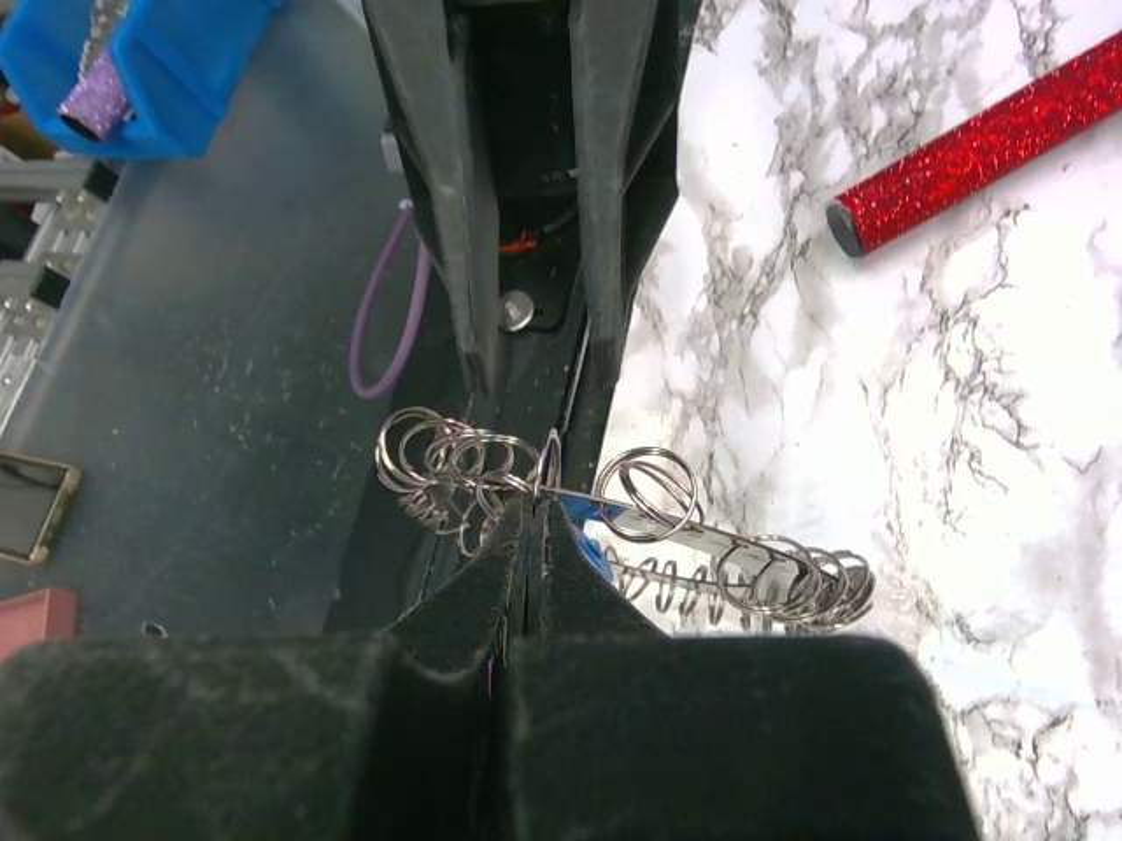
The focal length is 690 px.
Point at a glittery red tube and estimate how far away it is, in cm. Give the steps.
Pixel: (1077, 95)
Opposite edges: (969, 119), (1001, 175)
Size in the image = √((1001 - 969)² + (175 - 119)²) = 64 px
True size ≈ 3.6 cm
Depth = focal length × true size / size in the image = 690 × 3.6 / 64 = 38.8 cm
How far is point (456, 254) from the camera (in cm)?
13.3
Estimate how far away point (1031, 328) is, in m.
0.370
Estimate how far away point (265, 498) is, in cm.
48.4
